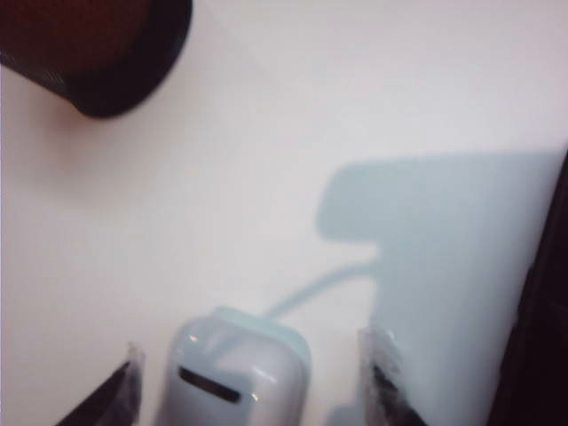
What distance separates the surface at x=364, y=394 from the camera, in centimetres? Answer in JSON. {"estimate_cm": 11.7}
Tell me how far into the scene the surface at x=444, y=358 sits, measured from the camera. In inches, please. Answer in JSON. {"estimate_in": 4.3}
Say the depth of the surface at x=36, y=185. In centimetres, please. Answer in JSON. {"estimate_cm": 22.0}
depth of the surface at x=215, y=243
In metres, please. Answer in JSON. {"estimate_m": 0.155}
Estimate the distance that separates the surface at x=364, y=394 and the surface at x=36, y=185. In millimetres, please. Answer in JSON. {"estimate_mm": 201}
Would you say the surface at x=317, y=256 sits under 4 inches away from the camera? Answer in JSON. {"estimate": false}
